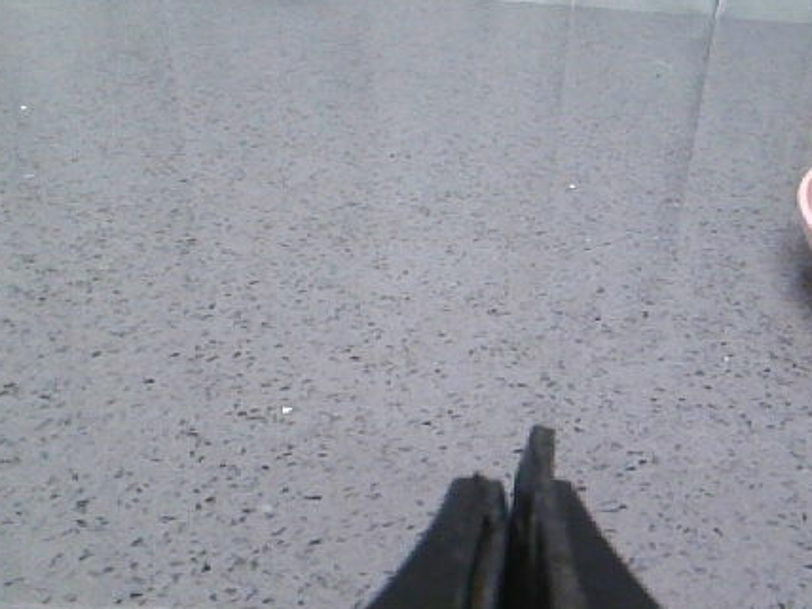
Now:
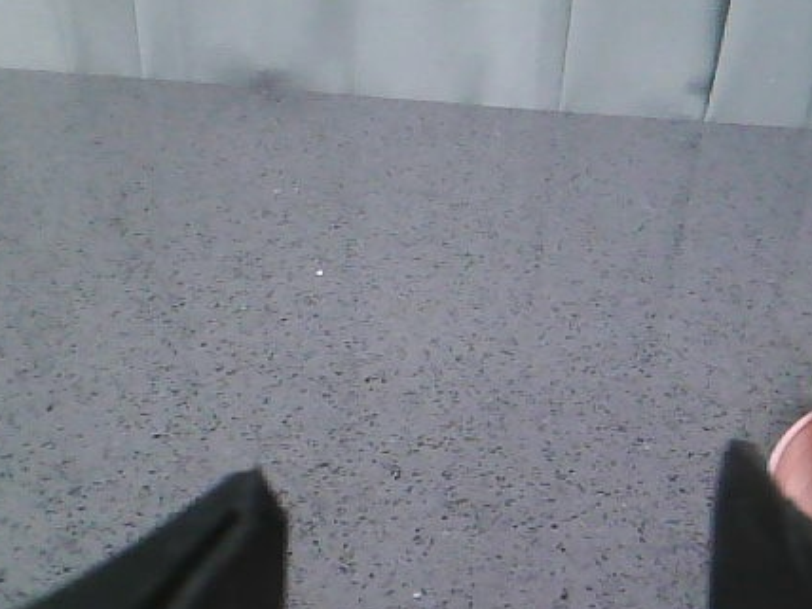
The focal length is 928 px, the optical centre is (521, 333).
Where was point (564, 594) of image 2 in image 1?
[597, 287]
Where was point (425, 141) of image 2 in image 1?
[439, 20]
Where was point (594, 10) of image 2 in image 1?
out of view
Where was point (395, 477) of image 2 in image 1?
[421, 213]
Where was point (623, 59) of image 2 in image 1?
out of view
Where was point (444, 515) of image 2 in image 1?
[473, 237]
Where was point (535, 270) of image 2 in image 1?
[554, 98]
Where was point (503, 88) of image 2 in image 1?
out of view
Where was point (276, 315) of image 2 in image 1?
[295, 115]
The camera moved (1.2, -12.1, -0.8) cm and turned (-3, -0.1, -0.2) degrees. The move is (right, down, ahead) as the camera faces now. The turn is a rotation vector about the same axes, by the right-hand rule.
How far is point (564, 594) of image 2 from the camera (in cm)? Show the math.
Match in image 1: (597, 287)
Lens distortion: small
With the camera's turn undone = (597, 287) rotated by (3, 0.1, 0.2) degrees = (599, 238)
Shift in y = 238 − 594 = -356 px
Pixels from centre = 238 − 333 = -95 px
Depth = (focal length × move down − pixels from centre × move ahead) / shift = (928 × (-12.1) − (-95) × (-0.8)) / (-356) = (-11228.8 − 76) / (-356) = -11304.8 / (-356) = 31.8 cm
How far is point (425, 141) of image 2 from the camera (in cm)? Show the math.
Match in image 1: (439, 20)
Lens distortion: small
With the camera's turn undone = (439, 20) rotated by (3, 0.1, 0.2) degrees = (440, -35)
Shift in y = -35 − 141 = -176 px
Pixels from centre = -35 − 333 = -368 px
Depth = (focal length × move down − pixels from centre × move ahead) / shift = (928 × (-12.1) − (-368) × (-0.8)) / (-176) = (-11228.8 − 294.4) / (-176) = -11523.2 / (-176) = 65.5 cm
